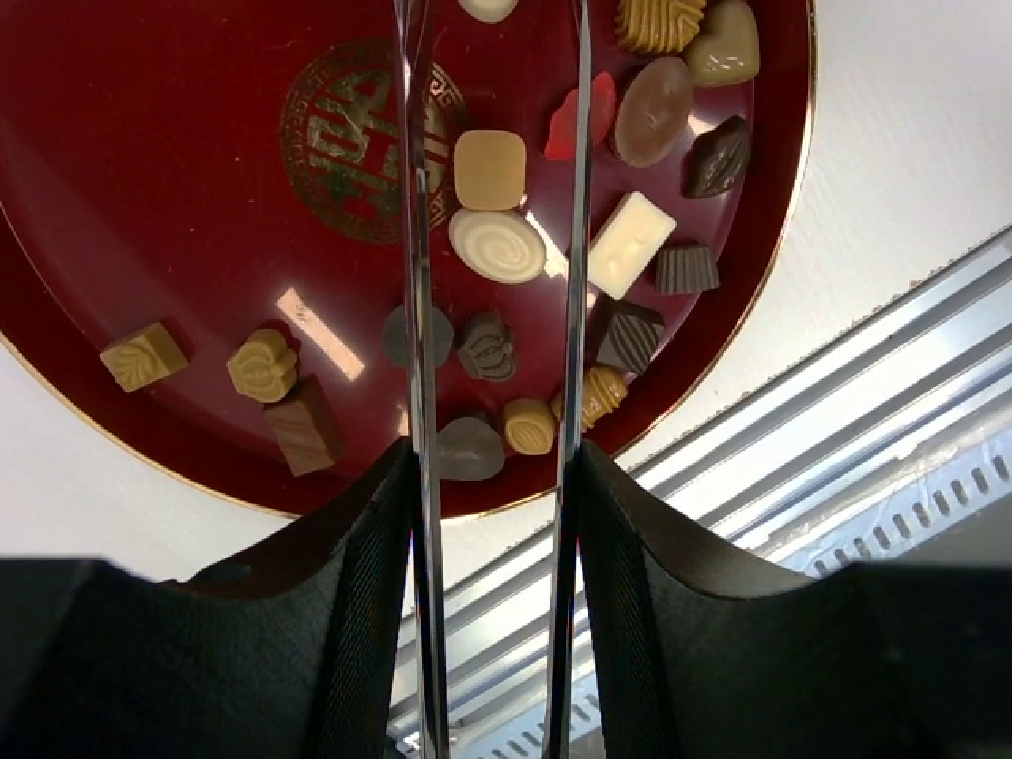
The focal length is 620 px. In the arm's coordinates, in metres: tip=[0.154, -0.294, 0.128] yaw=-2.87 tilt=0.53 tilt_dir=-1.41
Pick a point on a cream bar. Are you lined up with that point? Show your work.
Cream bar: pixel (631, 247)
Where the gripper would land: (478, 342)
Offset right in the picture ≈ 0.057 m
Offset up in the picture ≈ 0.036 m
Picture right, in the arm's axes = (cos(yaw), sin(yaw)) = (cos(-2.87), sin(-2.87)) = (-0.963, -0.268)
Picture up, in the arm's axes = (-sin(yaw), cos(yaw)) = (0.268, -0.963)
Move = offset right × picture right + offset up × picture up = 0.057 × (-0.963, -0.268) + 0.036 × (0.268, -0.963) = (-0.045, -0.050) m
Goal = tip + move = (0.154, -0.294) + (-0.045, -0.050) = (0.109, -0.344) m
Distance to move = √((-0.045)² + (-0.050)²) = 0.067 m
Lined up (within 0.02 m)? 0.067 ≥ 0.02, so no
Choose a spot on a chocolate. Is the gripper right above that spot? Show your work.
Chocolate: pixel (650, 111)
Where the gripper would land: (478, 342)
Offset right in the picture ≈ 0.059 m
Offset up in the picture ≈ 0.083 m
Picture right, in the arm's axes = (cos(yaw), sin(yaw)) = (cos(-2.87), sin(-2.87)) = (-0.963, -0.268)
Picture up, in the arm's axes = (-sin(yaw), cos(yaw)) = (0.268, -0.963)
Move = offset right × picture right + offset up × picture up = 0.059 × (-0.963, -0.268) + 0.083 × (0.268, -0.963) = (-0.035, -0.096) m
Goal = tip + move = (0.154, -0.294) + (-0.035, -0.096) = (0.119, -0.390) m
Distance to move = √((-0.035)² + (-0.096)²) = 0.102 m
Lined up (within 0.02 m)? 0.102 ≥ 0.02, so no
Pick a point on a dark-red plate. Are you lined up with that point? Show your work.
Dark-red plate: pixel (143, 144)
Where the gripper would land: (478, 342)
Offset right in the picture ≈ -0.119 m
Offset up in the picture ≈ 0.072 m
Picture right, in the arm's axes = (cos(yaw), sin(yaw)) = (cos(-2.87), sin(-2.87)) = (-0.963, -0.268)
Picture up, in the arm's axes = (-sin(yaw), cos(yaw)) = (0.268, -0.963)
Move = offset right × picture right + offset up × picture up = -0.119 × (-0.963, -0.268) + 0.072 × (0.268, -0.963) = (0.134, -0.037) m
Goal = tip + move = (0.154, -0.294) + (0.134, -0.037) = (0.288, -0.331) m
Distance to move = √(0.134² + (-0.037)²) = 0.139 m
Lined up (within 0.02 m)? 0.139 ≥ 0.02, so no
